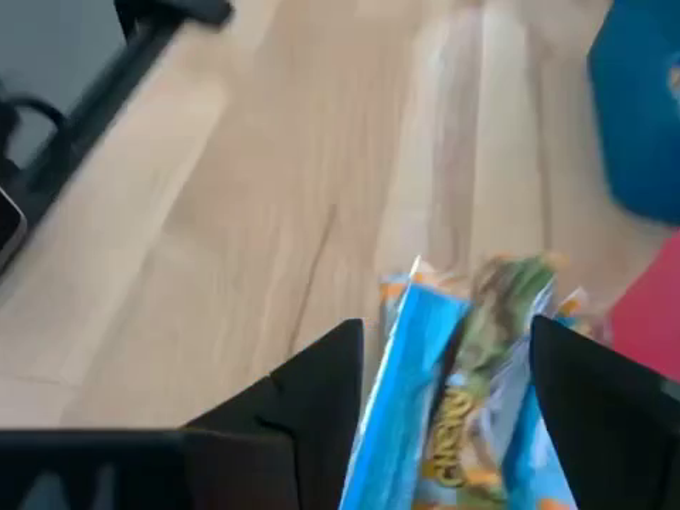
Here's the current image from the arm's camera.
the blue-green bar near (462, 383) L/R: right
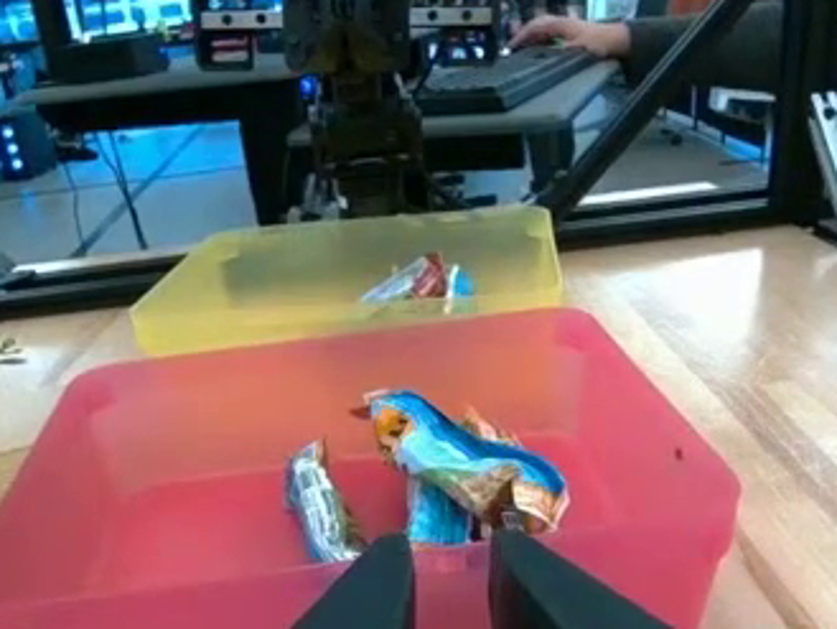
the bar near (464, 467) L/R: right
